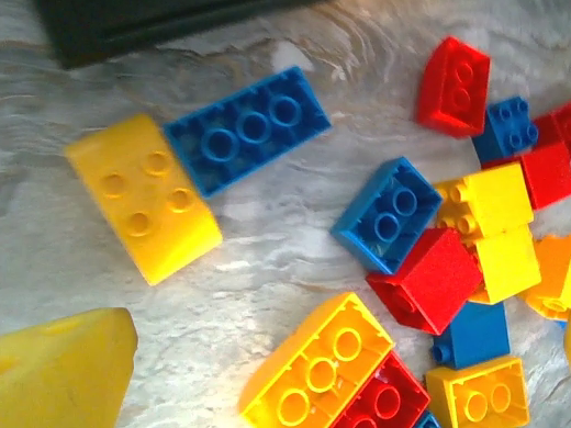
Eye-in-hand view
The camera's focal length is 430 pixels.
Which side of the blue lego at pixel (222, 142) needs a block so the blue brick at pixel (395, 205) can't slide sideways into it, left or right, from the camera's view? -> right
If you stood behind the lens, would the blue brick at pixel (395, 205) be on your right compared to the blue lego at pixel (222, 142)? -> yes
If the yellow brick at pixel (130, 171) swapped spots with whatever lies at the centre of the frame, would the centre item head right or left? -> left
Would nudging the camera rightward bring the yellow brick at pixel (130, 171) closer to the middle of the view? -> no
